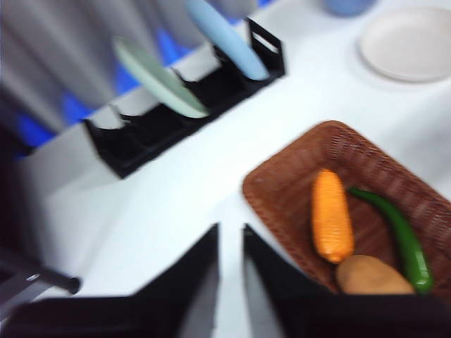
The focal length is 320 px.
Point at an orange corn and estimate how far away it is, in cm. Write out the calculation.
Position in the image: (331, 220)
Endpoints: (312, 218), (349, 214)
Apparent size = √((349 - 312)² + (218 - 214)²) = 37 px
Real size ≈ 4.9 cm
Distance = focal length × real size / apparent size = 320 × 4.9 / 37 = 42.4 cm
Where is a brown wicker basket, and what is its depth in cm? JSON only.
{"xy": [276, 189], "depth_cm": 50.6}
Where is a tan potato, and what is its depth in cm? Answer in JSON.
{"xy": [362, 274], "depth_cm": 36.5}
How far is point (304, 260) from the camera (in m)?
0.401
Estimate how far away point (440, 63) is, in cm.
58.6
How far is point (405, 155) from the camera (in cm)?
50.5
